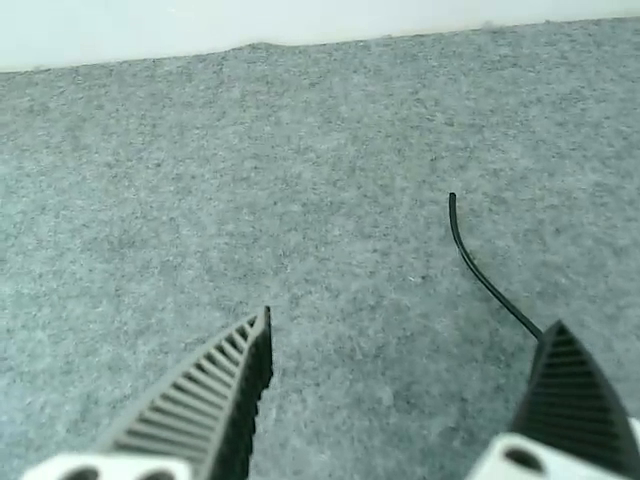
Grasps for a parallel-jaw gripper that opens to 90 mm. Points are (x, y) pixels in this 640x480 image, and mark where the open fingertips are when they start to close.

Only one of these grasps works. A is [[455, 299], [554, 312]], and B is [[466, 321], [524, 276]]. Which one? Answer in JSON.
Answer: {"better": "B", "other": "slips"}

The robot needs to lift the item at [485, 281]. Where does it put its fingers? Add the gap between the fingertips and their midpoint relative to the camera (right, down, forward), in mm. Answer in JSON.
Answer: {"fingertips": [[475, 312], [518, 284]], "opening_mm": 28, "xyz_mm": [92, 29, 231]}

